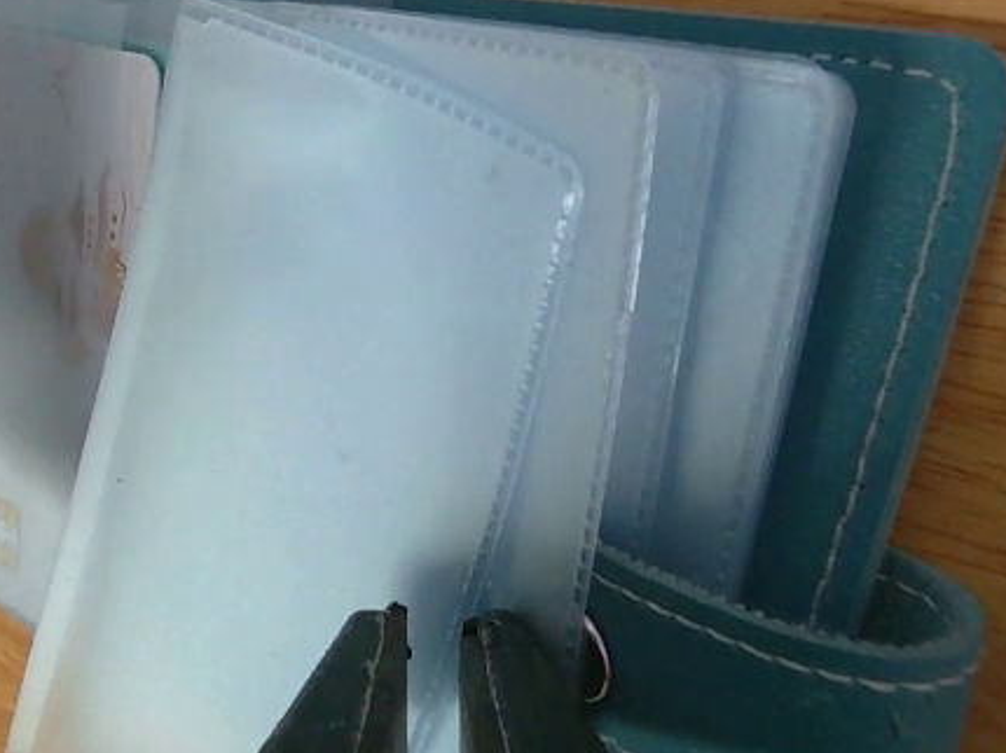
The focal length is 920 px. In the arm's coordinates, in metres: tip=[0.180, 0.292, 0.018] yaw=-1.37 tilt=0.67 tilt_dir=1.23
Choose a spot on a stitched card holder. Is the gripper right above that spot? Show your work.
Stitched card holder: at (904, 249)
Spot straight below the gripper: (434, 660)
Offset right in the picture: about 0.042 m
Offset up in the picture: about 0.044 m
Picture right, in the arm's axes = (cos(yaw), sin(yaw)) = (cos(-1.37), sin(-1.37)) = (0.199, -0.980)
Picture up, in the arm's axes = (-sin(yaw), cos(yaw)) = (0.980, 0.199)
Move = offset right * picture right + offset up * picture up = 0.042 * (0.199, -0.980) + 0.044 * (0.980, 0.199) = (0.051, -0.032) m
Goal = tip + move = (0.180, 0.292) + (0.051, -0.032) = (0.231, 0.260) m
Length of the move = sqrt(0.051^2 + (-0.032)^2) = 0.060 m
Lined up (within 0.02 m)? 0.060 >= 0.02, so no
